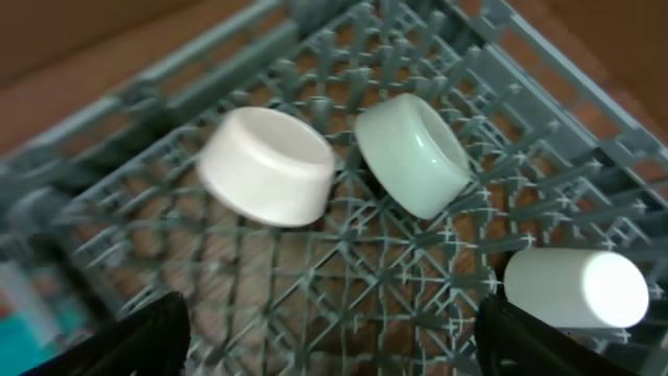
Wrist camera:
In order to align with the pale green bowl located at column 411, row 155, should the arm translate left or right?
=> right
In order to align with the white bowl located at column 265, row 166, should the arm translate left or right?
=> left
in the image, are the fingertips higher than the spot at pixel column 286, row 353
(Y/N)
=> Y
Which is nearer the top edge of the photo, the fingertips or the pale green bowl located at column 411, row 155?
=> the pale green bowl located at column 411, row 155
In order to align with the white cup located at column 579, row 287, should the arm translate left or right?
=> right
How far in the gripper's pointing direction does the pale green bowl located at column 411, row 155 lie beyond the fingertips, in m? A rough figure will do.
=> 0.18
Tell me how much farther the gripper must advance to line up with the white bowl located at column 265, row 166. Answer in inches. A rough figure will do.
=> 6
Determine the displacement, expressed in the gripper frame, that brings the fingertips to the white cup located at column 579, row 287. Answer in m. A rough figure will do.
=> right 0.19, down 0.11, forward 0.13
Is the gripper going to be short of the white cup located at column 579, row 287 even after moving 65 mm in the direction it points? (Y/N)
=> Y
